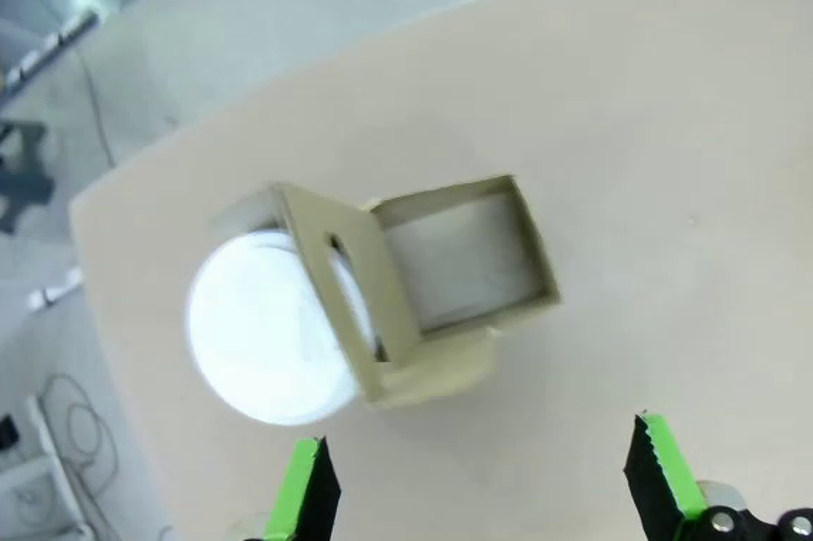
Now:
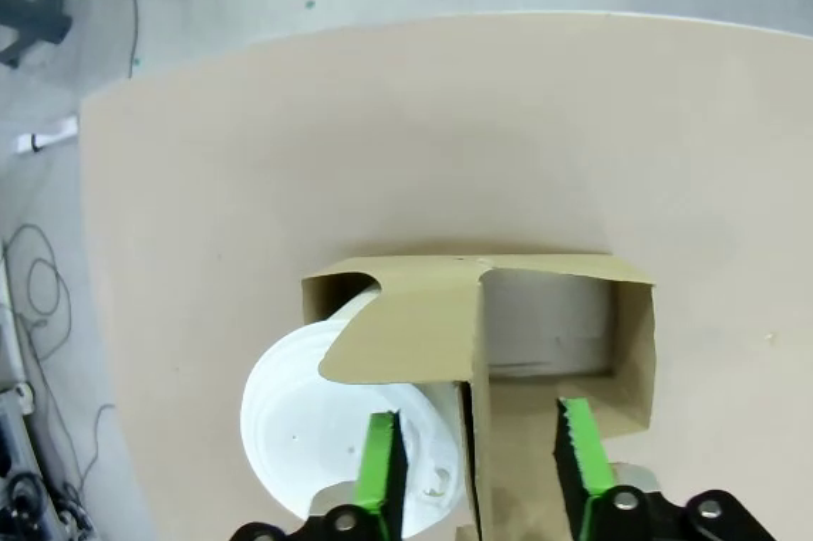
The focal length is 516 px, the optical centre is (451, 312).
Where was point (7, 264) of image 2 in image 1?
[46, 415]
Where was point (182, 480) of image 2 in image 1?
[209, 502]
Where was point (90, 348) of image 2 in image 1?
[139, 477]
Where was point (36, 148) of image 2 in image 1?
[48, 302]
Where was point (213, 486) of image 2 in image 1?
[235, 499]
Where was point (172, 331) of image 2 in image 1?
[176, 366]
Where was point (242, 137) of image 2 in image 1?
[198, 193]
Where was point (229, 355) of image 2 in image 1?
hidden
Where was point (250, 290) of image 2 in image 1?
hidden
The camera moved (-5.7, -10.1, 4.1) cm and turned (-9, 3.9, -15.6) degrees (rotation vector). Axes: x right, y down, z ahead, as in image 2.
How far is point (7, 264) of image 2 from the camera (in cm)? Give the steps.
Same point in image 1: (46, 415)
Lens distortion: too large to triangulate
Estimated depth ≈ 129.1 cm
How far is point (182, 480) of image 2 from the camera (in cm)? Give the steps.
Same point in image 1: (209, 502)
Lens distortion: too large to triangulate
Estimated depth ≈ 37.6 cm
